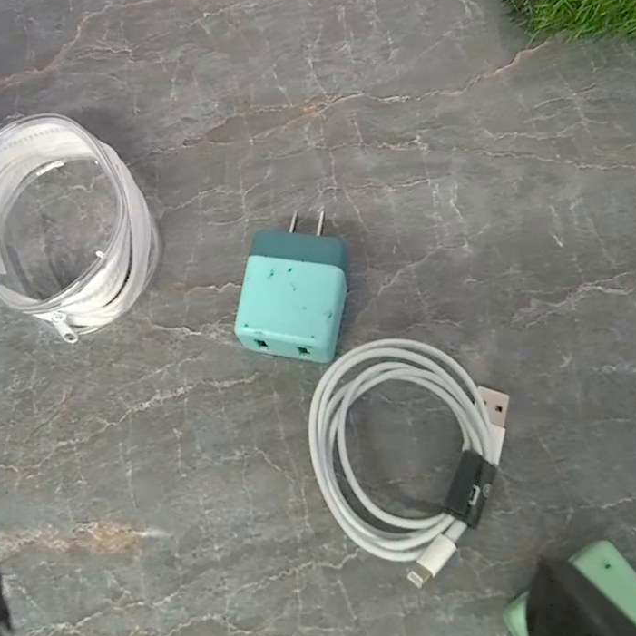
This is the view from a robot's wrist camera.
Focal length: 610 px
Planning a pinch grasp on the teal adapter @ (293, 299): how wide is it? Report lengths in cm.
That'd be about 4.3 cm.

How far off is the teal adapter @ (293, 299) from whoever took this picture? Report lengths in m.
Estimated at 0.249 m.

